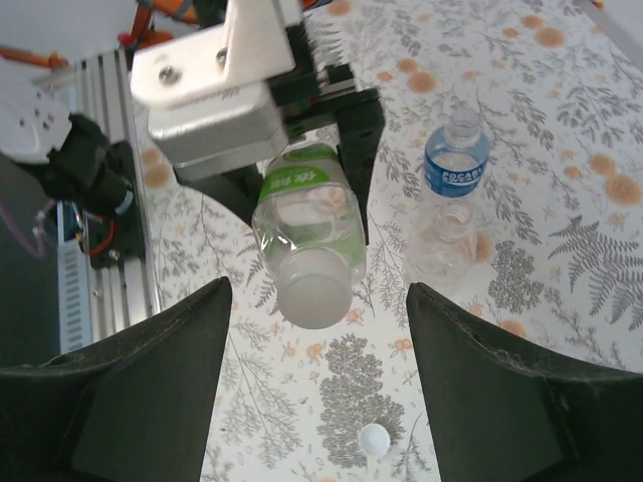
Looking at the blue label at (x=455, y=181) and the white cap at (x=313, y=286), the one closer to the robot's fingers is the white cap.
